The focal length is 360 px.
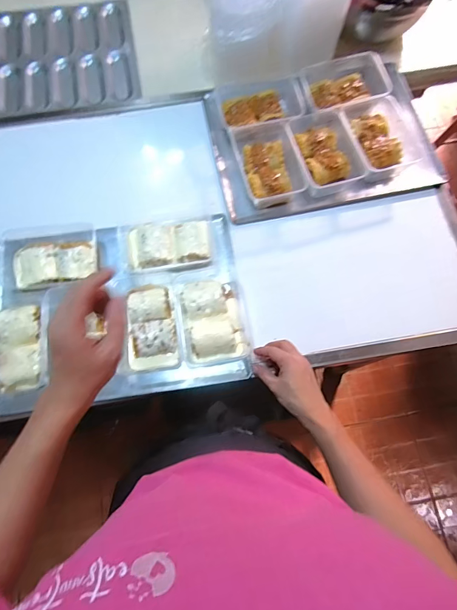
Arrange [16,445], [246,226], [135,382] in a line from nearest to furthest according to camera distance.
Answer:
[16,445], [135,382], [246,226]

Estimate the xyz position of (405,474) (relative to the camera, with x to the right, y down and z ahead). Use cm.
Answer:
(65.6, 62.7, 131.7)

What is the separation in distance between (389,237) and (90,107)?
0.746 metres

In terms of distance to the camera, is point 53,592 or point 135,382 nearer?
point 53,592

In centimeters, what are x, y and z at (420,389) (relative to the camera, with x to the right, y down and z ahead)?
(79.0, 34.9, 146.5)

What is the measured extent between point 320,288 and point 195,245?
0.918ft

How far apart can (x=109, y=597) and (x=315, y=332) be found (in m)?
0.633

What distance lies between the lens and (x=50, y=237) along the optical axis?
682 millimetres

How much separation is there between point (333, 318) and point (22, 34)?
41.13 inches

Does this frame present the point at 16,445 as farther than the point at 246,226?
No

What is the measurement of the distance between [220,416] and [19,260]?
471 mm

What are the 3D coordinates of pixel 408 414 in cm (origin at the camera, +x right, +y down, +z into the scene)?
(72.9, 44.2, 144.1)

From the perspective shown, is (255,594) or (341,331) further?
(341,331)

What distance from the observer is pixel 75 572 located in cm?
19.8

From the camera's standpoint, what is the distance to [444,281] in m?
0.682

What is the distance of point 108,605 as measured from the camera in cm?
17.5

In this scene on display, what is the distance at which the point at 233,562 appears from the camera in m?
0.211

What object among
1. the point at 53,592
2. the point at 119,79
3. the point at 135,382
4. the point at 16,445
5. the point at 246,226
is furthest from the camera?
the point at 119,79

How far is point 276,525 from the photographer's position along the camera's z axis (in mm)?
263

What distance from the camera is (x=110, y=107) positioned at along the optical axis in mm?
853

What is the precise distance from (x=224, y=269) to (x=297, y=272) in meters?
0.163

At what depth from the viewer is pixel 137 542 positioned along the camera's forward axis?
0.707 feet

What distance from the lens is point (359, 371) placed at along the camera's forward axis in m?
1.450
